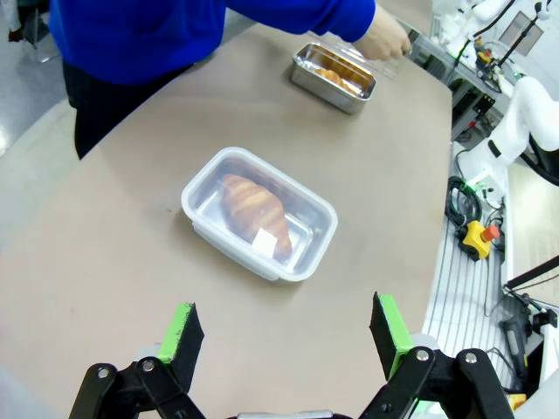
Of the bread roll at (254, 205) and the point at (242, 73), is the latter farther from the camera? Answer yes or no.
Yes

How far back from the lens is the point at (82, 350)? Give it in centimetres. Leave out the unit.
30.4

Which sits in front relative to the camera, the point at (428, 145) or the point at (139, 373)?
point at (139, 373)

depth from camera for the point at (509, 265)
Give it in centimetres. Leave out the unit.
71.9

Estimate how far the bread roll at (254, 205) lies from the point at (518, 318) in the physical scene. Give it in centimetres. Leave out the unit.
81.4

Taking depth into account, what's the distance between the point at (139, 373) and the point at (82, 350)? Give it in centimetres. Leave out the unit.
30.6

